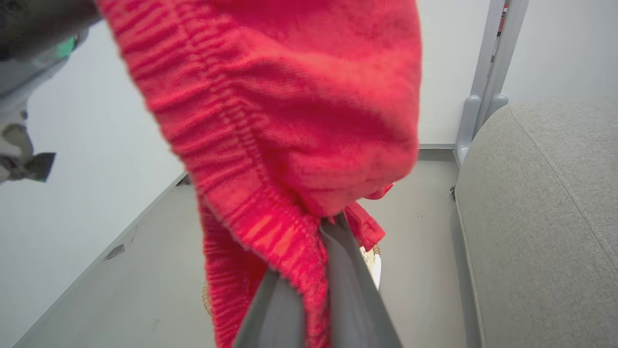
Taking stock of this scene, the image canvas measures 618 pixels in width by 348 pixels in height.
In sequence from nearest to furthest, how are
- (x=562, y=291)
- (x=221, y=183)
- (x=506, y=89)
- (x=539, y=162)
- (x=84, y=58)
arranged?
(x=221, y=183) → (x=562, y=291) → (x=539, y=162) → (x=84, y=58) → (x=506, y=89)

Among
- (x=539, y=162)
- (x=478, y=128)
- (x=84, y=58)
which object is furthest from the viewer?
(x=478, y=128)

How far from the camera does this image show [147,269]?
656 millimetres

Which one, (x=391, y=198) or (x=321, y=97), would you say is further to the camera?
(x=391, y=198)

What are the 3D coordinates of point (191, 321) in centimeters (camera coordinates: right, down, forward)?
(-26.1, 33.0, 52.2)

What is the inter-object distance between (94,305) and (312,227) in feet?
2.719

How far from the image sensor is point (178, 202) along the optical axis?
2.866 ft

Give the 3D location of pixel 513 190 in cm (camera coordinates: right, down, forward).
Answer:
(26.8, 2.1, 30.0)

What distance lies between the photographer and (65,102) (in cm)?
52.1

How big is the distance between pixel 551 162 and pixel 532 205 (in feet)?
0.196

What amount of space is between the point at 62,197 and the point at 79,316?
0.313 metres

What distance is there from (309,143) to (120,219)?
31.46 inches

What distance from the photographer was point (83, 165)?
0.564m

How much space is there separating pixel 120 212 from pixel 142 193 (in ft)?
0.260

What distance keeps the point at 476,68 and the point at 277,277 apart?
0.754 m

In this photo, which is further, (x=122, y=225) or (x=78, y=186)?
(x=122, y=225)

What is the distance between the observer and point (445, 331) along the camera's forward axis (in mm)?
422

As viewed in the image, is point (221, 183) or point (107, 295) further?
point (107, 295)

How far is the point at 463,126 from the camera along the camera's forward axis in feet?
2.232

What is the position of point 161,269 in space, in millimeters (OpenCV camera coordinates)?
(-406, 265, 648)

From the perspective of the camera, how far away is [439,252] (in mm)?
543

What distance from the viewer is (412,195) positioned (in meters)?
0.691

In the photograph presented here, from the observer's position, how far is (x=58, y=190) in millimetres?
518
